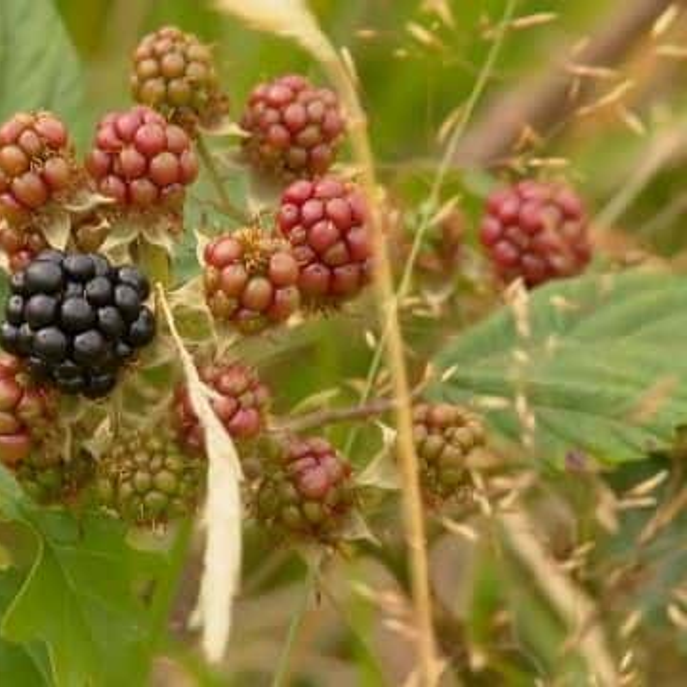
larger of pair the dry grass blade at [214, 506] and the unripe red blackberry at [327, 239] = The dry grass blade.
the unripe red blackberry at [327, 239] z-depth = 41.1 centimetres.
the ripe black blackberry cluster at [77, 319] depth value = 39.7 centimetres.
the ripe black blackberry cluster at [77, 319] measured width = 1.8 centimetres.
